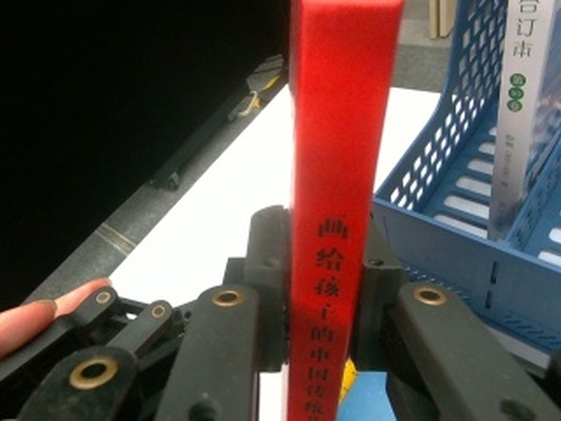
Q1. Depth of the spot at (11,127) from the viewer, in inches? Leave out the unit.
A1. 39.5

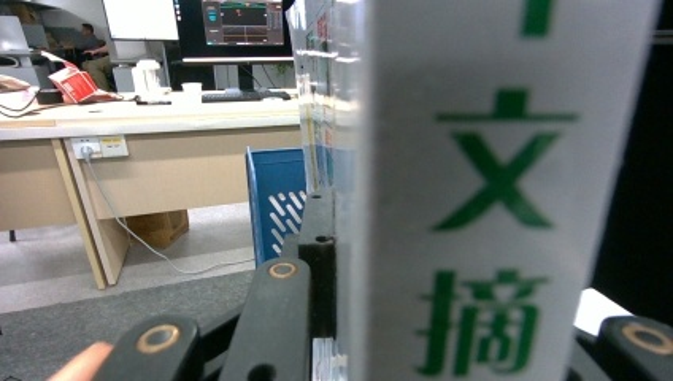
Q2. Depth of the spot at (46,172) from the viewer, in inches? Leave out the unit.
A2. 48.9

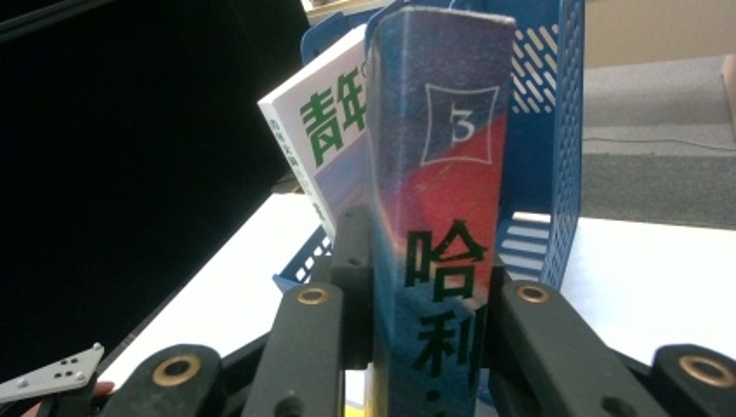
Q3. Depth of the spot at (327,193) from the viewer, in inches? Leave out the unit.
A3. 13.3

